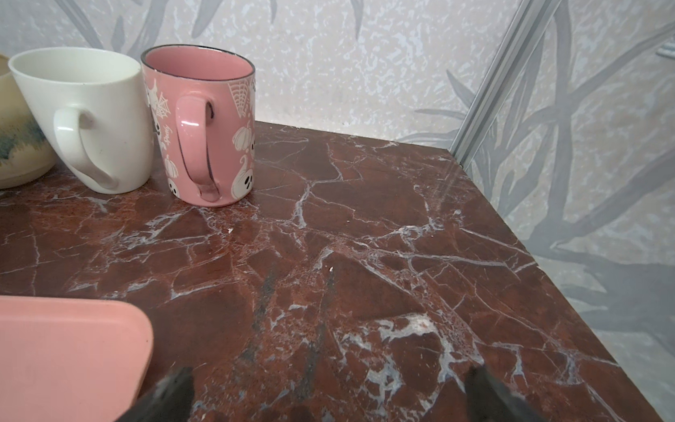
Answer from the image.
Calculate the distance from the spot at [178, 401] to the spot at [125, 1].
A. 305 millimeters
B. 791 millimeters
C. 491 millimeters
C
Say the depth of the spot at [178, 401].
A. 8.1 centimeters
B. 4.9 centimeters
A
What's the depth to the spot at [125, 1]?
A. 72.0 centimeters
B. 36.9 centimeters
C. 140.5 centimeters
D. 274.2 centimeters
B
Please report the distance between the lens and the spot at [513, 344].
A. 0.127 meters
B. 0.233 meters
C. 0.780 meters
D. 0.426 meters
B
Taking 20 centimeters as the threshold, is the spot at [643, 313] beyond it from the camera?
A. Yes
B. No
A
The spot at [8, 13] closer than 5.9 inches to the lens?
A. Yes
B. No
B
